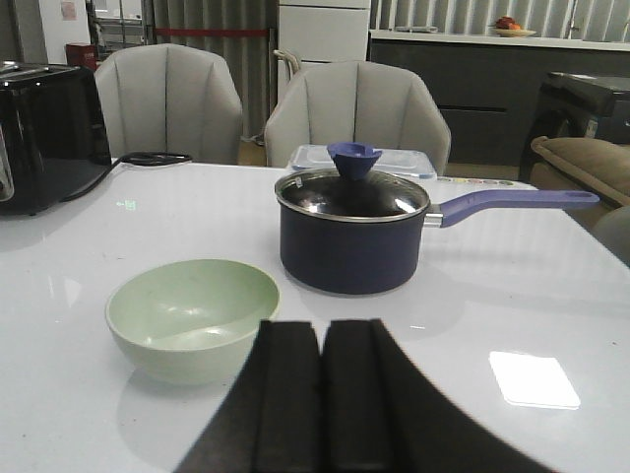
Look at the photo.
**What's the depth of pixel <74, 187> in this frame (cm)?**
Maybe 72.1 cm.

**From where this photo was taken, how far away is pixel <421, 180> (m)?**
The depth is 0.662 m.

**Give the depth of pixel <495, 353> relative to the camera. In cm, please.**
Pixel <495, 353> sits about 43.4 cm away.

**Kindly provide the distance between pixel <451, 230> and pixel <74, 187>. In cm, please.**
I'd say 55.2 cm.

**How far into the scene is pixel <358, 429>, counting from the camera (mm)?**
81 mm, roughly.

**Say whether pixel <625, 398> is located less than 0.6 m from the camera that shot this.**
Yep

